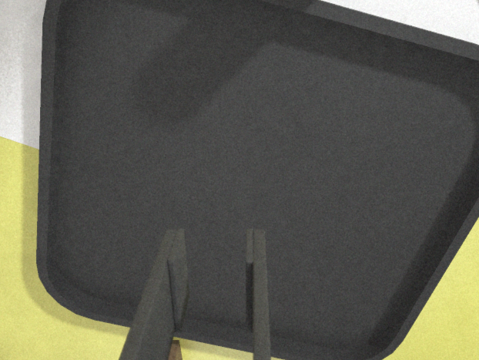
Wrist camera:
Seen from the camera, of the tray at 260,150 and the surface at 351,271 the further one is the surface at 351,271.
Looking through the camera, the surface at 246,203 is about 25 cm away.
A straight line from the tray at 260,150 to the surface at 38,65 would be 13 cm long.
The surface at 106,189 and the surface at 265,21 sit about 14 cm from each other.
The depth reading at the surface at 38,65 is 22 cm.
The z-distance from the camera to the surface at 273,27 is 20 cm.
